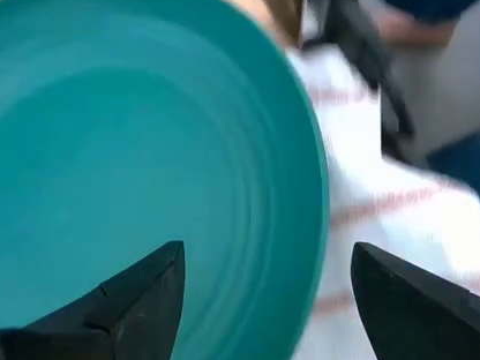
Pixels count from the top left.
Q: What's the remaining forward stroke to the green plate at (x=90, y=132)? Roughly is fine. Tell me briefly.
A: 11 cm ahead.
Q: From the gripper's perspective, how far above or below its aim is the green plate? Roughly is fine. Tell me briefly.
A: 2 cm up relative to the gripper axis.
